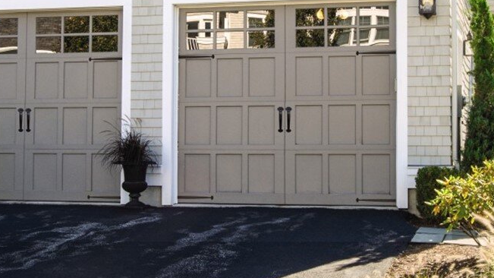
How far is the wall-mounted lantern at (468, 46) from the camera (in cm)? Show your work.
Edges: (468, 32), (468, 56)
True size ≈ 34.8 cm
Size in pixels = 56 − 32 = 24 px
Focal length ≈ 860 px
Distance from the camera = focal length × true size / size in pixels = 860 × 34.8 / 24 = 1247.0 cm
